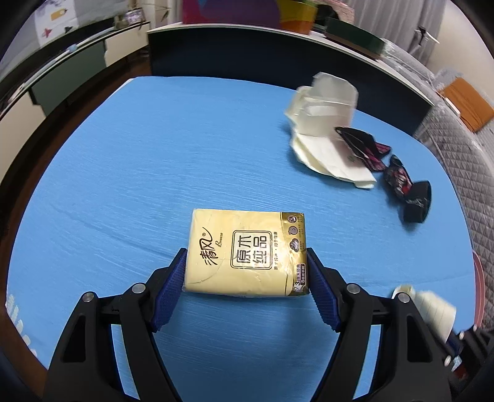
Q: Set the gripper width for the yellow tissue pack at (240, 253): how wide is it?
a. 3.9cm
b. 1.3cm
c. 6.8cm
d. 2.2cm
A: c
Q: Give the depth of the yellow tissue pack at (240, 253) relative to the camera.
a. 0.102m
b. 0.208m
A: a
